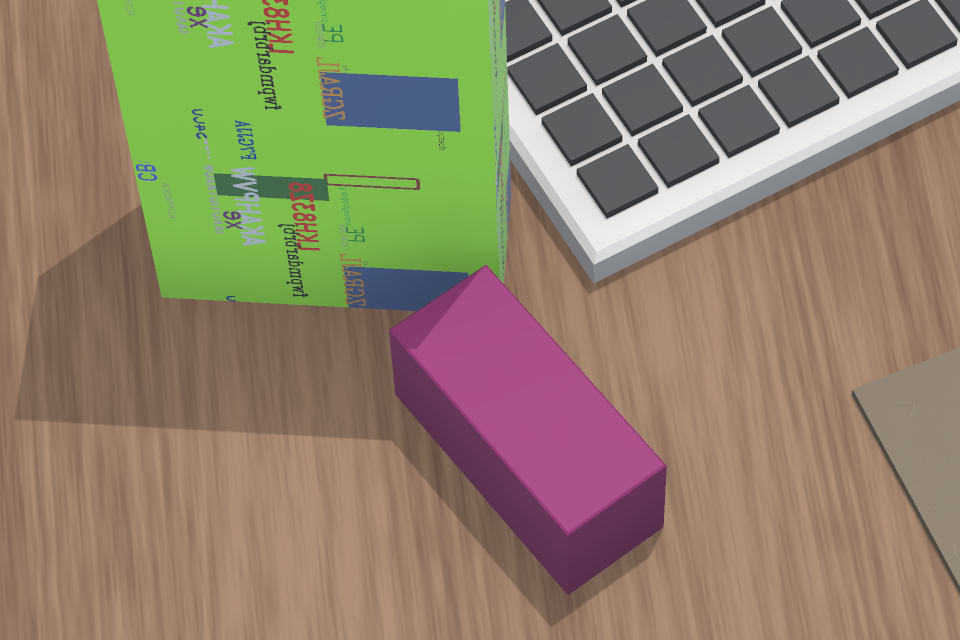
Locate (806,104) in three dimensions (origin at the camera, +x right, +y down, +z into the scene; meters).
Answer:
(0.088, -0.058, 0.892)

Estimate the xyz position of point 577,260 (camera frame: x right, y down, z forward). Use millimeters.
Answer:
(26, -16, 890)

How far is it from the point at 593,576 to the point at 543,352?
5.9cm

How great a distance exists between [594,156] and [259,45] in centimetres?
14.1

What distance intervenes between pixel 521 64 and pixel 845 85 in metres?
0.09

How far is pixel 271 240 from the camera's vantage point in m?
0.86

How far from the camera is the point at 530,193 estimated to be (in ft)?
2.96

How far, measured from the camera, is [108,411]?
87.1 centimetres

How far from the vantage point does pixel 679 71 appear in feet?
2.95

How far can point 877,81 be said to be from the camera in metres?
0.90

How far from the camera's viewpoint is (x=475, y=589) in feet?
2.76

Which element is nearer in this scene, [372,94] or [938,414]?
[372,94]

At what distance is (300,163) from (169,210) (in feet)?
0.14

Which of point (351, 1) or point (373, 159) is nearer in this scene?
point (351, 1)

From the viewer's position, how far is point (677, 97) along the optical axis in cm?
89.8

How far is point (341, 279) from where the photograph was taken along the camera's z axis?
0.87 meters
